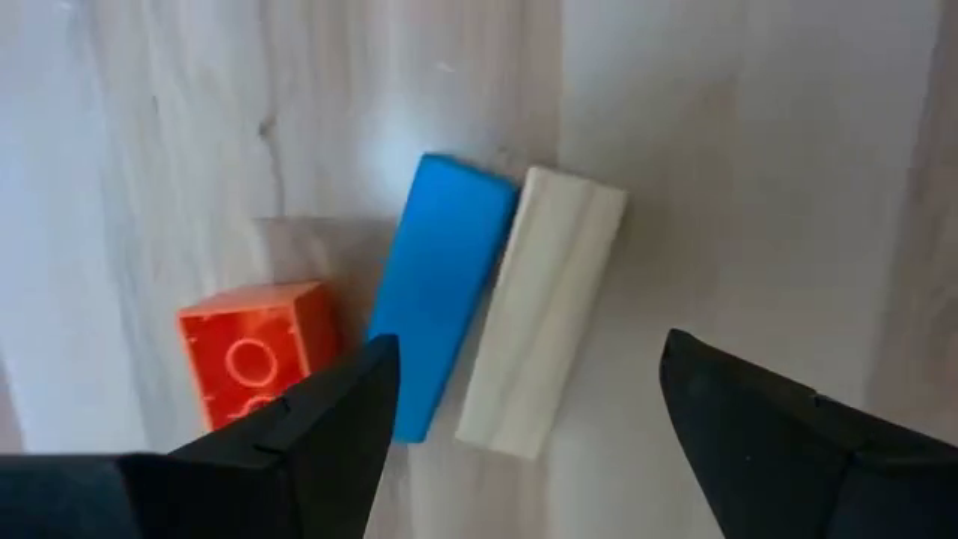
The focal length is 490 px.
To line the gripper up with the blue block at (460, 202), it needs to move 0.6 inches left.
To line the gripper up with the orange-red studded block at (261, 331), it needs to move 2.6 inches left.
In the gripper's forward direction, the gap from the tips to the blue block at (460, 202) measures 0.9 inches.
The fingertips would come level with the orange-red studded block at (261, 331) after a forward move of 0.6 inches.
